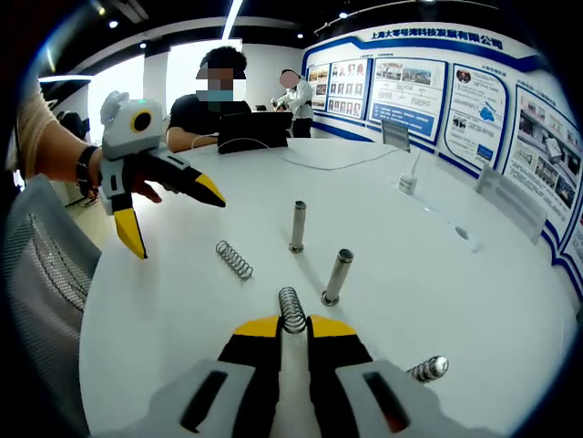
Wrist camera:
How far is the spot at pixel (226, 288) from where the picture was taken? 6.5 inches
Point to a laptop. (256, 128)
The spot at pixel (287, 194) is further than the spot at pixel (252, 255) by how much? 4.7 inches
